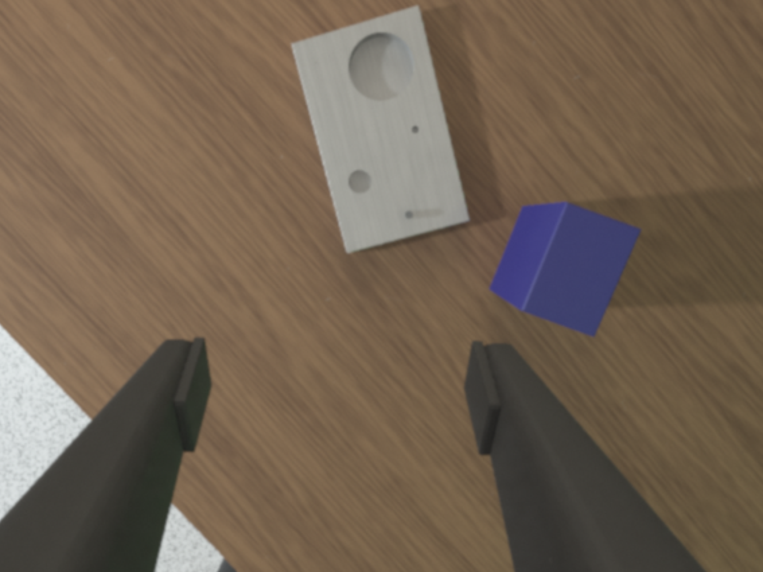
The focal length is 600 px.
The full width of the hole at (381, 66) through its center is 39 mm.
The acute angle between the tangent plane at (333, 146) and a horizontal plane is 0 degrees.
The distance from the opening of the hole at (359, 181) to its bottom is 7 mm.
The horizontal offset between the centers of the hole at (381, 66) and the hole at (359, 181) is 68 mm.
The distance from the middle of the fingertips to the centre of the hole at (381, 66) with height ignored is 118 mm.
